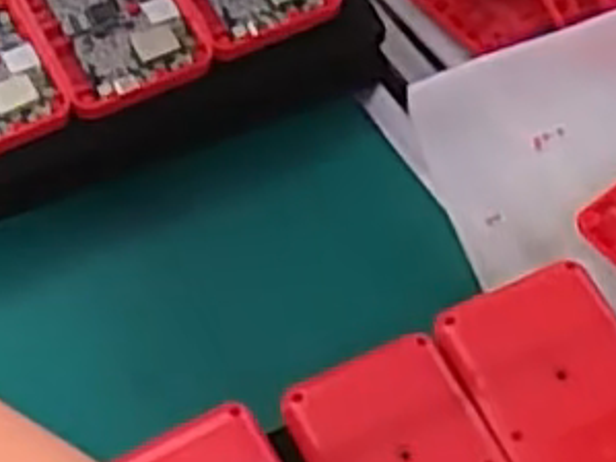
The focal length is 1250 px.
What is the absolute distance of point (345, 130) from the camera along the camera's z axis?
1.771 feet

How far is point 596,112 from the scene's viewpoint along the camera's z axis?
0.52m

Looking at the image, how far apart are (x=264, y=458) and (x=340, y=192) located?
13.4 centimetres

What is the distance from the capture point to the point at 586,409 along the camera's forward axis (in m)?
0.44

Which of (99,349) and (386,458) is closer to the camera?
(386,458)

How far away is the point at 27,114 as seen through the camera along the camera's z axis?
480 mm

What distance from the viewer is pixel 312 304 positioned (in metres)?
0.50

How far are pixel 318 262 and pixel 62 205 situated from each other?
10.6cm

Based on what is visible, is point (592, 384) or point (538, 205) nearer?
point (592, 384)

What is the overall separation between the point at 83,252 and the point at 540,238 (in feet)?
0.60

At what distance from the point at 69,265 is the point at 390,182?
14.0cm

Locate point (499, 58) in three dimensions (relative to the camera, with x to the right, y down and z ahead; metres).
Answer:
(0.079, -0.071, 0.520)

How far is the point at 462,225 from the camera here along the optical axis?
1.664ft

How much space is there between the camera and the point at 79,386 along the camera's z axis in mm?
476

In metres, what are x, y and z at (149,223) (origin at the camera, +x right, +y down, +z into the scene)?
(-0.065, -0.003, 0.506)

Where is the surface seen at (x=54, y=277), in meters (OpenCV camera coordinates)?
(-0.100, 0.019, 0.490)

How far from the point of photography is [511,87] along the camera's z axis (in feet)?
1.70

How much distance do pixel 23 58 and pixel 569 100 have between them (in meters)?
0.23

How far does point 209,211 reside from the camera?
51.3 cm

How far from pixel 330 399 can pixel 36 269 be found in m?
0.13
